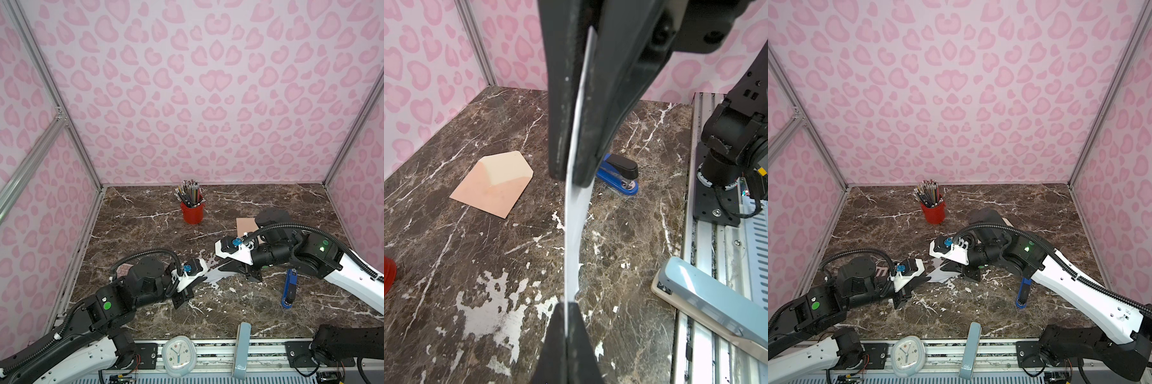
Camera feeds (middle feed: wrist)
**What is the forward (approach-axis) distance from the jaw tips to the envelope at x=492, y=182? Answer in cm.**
39.8

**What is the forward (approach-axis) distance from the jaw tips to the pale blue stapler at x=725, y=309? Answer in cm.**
10.3

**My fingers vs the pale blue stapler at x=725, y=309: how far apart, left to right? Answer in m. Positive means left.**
-0.189

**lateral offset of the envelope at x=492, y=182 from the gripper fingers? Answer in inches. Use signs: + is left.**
6.5

